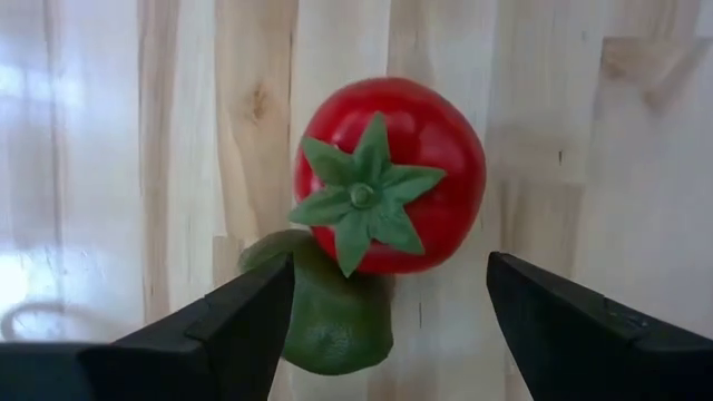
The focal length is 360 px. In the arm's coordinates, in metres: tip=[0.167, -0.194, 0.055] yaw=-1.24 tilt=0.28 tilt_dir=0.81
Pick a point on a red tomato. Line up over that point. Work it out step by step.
Red tomato: pixel (390, 179)
Going straight down, the gripper lands at: (394, 260)
Offset right in the image ~ -0.002 m
Offset up in the image ~ 0.026 m
Image right, in the arm's axes = (cos(yaw), sin(yaw)) = (cos(-1.24), sin(-1.24)) = (0.325, -0.946)
Image up, in the arm's axes = (-sin(yaw), cos(yaw)) = (0.946, 0.325)
Move = offset right * image right + offset up * image up = -0.002 * (0.325, -0.946) + 0.026 * (0.946, 0.325) = (0.024, 0.010) m
Target = tip + move = (0.167, -0.194) + (0.024, 0.010) = (0.191, -0.184) m
Length of the move = sqrt(0.024**2 + 0.010**2) = 0.026 m
Lined up before the move (within 0.02 m)? 0.026 >= 0.02, so no
